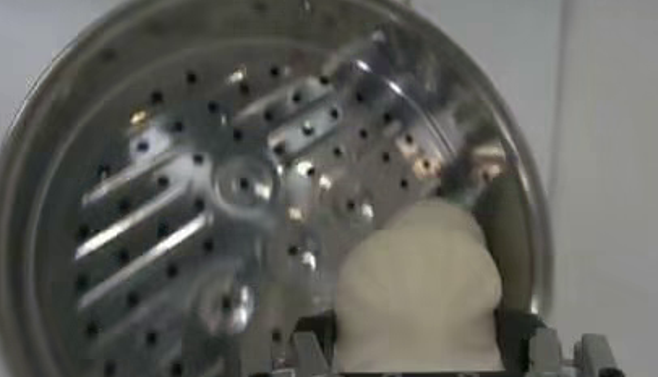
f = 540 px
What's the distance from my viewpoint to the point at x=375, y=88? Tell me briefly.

The point at x=375, y=88 sits 15.3 inches from the camera.

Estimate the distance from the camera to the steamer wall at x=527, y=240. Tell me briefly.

The steamer wall at x=527, y=240 sits 12.5 inches from the camera.

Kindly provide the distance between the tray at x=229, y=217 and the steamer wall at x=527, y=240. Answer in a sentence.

From the tray at x=229, y=217 to the steamer wall at x=527, y=240 it is 7.2 inches.

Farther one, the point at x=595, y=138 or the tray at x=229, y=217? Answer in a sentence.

Between the tray at x=229, y=217 and the point at x=595, y=138, the one that lies farther from the camera is the point at x=595, y=138.

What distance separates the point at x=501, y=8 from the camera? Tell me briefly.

The point at x=501, y=8 is at a depth of 24.7 inches.

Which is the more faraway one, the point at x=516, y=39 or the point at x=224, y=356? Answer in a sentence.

Of the point at x=516, y=39 and the point at x=224, y=356, the one sitting further away is the point at x=516, y=39.

